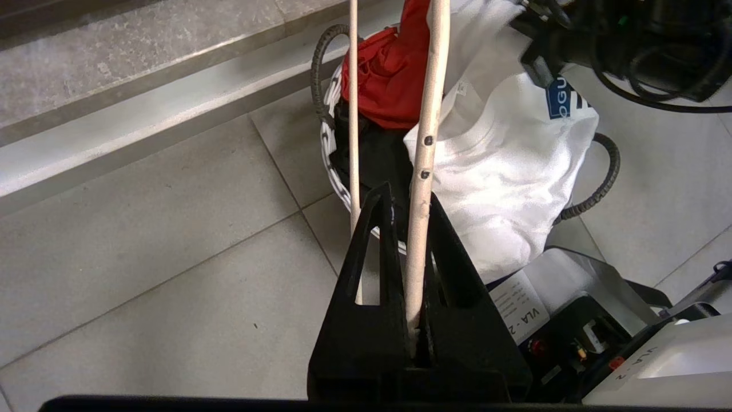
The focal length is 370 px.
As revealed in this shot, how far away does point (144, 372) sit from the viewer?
0.72m

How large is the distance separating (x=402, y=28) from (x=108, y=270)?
0.70 metres

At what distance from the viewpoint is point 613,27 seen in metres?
0.19

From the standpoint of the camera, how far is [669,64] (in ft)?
0.58

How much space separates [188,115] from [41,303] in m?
0.45

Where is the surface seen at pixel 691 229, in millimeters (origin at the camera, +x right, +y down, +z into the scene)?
(943, 56, 1055)

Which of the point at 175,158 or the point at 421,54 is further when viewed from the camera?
the point at 175,158

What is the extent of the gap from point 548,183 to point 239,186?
59.5 cm

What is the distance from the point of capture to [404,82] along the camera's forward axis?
0.49 m

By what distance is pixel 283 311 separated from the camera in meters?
0.79

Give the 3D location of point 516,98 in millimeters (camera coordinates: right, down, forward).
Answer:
(188, -138, 456)

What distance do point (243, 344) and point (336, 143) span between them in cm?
49.6

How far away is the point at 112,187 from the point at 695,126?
155.3 centimetres

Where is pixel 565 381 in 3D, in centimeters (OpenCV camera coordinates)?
(32.4, 27.5, 58.9)

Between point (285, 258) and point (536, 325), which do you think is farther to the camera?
point (285, 258)

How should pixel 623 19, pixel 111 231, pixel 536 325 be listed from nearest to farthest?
pixel 623 19 < pixel 536 325 < pixel 111 231

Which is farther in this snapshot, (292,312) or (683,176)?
(683,176)

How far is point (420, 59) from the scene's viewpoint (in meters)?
0.48

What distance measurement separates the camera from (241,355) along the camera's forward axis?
759mm

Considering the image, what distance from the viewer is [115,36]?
0.51 m

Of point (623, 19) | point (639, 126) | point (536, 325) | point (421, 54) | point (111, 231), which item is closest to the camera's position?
point (623, 19)

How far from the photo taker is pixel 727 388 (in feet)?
1.60

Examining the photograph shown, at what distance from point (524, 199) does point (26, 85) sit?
0.67 m
